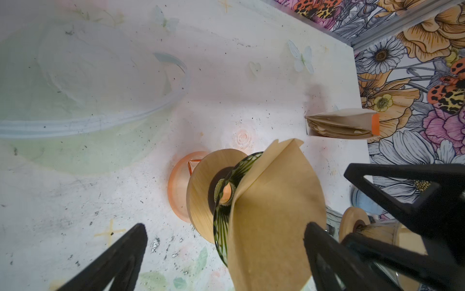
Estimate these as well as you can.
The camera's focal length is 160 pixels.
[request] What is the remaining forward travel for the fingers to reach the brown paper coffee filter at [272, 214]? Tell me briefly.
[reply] Around 1.8 inches to go.
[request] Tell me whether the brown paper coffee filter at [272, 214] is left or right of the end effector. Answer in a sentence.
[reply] That's right.
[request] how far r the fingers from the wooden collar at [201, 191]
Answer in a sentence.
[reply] I'd put it at 3.2 inches.
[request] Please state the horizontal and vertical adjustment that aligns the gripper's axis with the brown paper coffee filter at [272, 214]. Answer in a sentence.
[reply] The gripper should go 1.7 inches right and 1.5 inches down.
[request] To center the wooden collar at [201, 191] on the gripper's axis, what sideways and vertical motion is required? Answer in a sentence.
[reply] The in-plane displacement from the gripper axis to the wooden collar at [201, 191] amounts to 1.0 inches left and 1.3 inches down.
